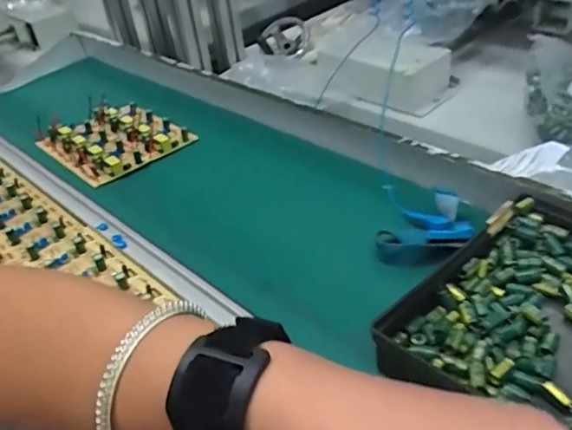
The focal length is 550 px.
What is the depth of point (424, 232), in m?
0.385
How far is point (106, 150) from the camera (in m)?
0.574
